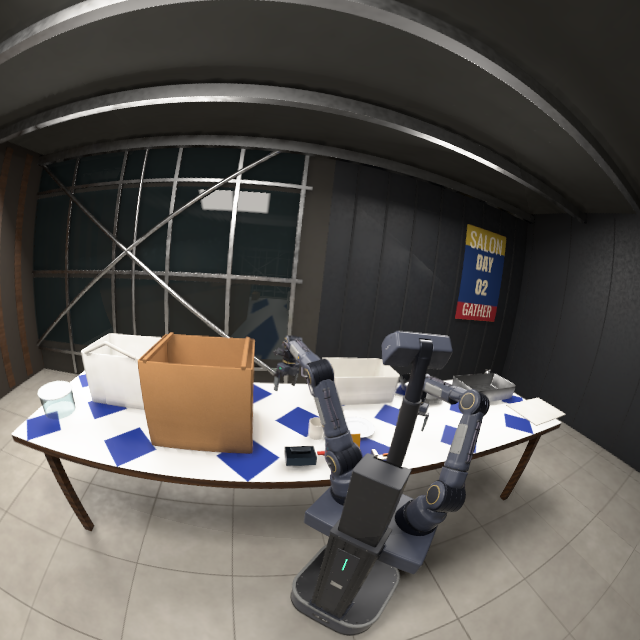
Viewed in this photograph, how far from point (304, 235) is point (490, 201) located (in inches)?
111.26

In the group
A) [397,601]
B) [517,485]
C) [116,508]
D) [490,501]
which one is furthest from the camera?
[517,485]

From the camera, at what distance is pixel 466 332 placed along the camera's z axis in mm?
3911

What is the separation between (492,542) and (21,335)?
5.531 metres

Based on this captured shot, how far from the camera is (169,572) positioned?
0.974 metres

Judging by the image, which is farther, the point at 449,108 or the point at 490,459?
the point at 490,459

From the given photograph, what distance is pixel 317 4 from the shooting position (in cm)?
66.3

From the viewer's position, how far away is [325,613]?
76.8cm

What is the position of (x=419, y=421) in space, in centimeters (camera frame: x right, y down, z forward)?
(64.6, 65.9, 165.4)

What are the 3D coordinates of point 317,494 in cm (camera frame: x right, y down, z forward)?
(-1.9, 136.1, 188.5)

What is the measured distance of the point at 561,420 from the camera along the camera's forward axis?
2904 millimetres

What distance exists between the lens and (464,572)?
110.1cm

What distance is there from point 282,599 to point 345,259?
128.82 inches

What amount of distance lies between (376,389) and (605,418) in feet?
11.689

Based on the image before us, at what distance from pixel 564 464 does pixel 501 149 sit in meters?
3.460

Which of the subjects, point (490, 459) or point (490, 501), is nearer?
point (490, 501)

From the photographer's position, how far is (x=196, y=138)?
2.455 metres

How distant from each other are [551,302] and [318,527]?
4563 mm

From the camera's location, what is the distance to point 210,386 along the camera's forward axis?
1.100 meters

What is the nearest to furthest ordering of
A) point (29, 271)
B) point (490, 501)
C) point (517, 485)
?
1. point (490, 501)
2. point (517, 485)
3. point (29, 271)

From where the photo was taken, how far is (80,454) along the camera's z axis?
2.849 feet

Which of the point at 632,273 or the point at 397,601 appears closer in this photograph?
the point at 397,601

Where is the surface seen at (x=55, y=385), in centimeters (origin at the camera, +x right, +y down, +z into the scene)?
(-159.5, 39.5, 111.1)
